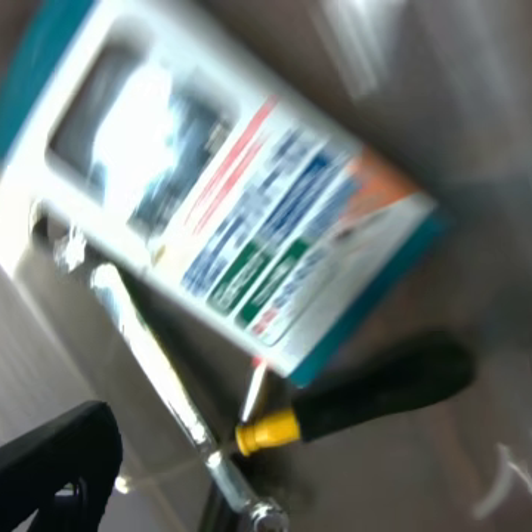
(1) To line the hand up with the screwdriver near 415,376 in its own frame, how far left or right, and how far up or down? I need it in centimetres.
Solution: Go 3.5 cm right and 6.0 cm down.
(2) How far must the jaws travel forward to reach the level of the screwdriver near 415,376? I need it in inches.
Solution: The screwdriver near 415,376: 3.9 in.
